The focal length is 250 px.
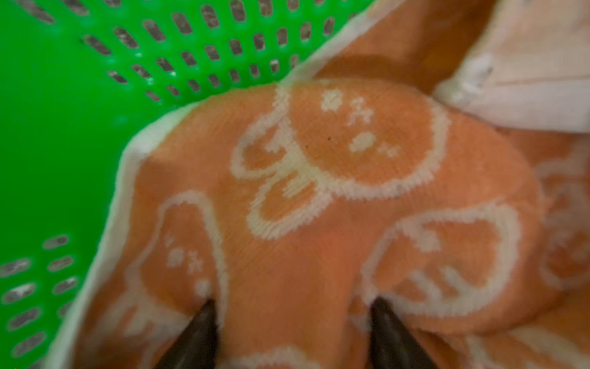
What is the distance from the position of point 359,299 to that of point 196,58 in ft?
0.265

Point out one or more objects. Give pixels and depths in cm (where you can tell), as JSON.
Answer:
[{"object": "orange towel", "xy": [324, 177]}, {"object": "green basket", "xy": [35, 101], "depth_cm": 6.3}]

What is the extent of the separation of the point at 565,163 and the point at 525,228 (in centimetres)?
2.3

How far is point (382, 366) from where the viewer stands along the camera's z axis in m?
0.067

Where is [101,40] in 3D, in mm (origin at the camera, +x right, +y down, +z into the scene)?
(-48, -34, 60)

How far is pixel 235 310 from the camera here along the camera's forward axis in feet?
0.219

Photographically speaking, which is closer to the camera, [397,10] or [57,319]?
[397,10]

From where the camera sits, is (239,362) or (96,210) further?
(96,210)

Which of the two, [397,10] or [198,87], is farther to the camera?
[198,87]

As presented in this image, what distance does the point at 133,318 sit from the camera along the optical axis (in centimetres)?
7.7

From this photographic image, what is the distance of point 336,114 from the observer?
0.066 m

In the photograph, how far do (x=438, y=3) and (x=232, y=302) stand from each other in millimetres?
87

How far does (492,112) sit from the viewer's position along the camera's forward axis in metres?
0.066

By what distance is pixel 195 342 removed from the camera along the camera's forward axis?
0.064 meters

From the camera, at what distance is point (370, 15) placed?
66mm

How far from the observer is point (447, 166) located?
66 mm

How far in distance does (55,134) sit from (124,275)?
4.4 centimetres

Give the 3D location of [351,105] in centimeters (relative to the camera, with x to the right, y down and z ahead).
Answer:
(1.5, -2.0, 6.6)
